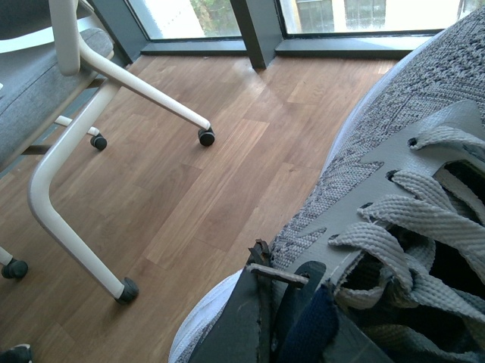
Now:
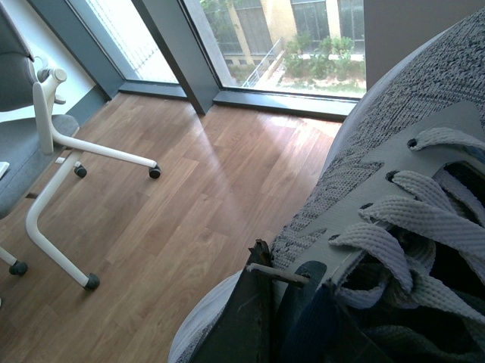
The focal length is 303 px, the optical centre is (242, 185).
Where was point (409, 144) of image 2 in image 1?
on the gripper
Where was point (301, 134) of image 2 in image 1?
hidden
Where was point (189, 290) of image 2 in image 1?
hidden
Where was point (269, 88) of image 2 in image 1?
hidden
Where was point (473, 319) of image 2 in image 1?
on the gripper
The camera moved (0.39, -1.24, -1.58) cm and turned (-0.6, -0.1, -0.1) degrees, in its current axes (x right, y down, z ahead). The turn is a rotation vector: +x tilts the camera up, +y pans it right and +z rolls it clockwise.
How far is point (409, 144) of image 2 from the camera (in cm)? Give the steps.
Same point in image 1: it moves with the camera, so can't triangulate
Depth ≈ 9.5 cm
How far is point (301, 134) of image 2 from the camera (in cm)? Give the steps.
Same point in image 1: hidden, so can't triangulate
Depth ≈ 117.8 cm
